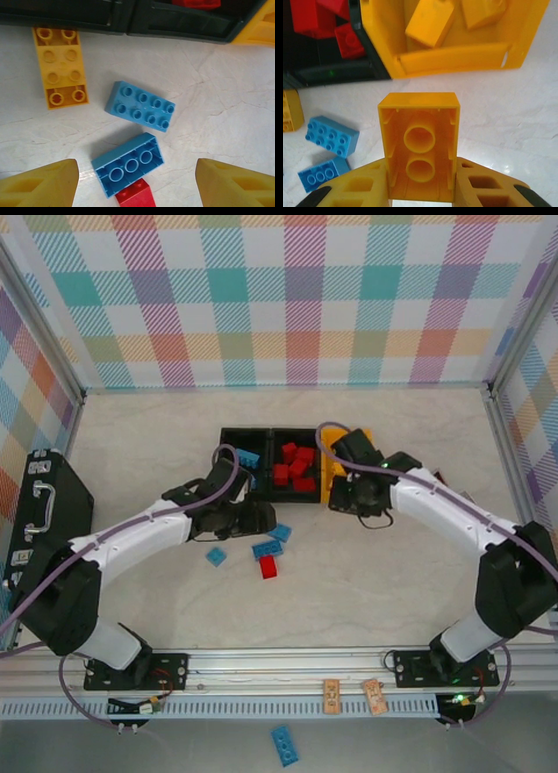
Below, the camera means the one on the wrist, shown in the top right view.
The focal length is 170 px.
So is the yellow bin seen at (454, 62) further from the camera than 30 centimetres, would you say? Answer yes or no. No
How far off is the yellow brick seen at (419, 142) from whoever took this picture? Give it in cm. Approx. 8.0 centimetres
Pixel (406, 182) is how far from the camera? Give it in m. Approx. 0.084 metres
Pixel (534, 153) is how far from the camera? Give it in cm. Approx. 18.0 centimetres
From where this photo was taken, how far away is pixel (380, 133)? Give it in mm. Approx. 219 millimetres
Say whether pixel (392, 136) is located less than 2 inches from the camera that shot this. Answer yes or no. No
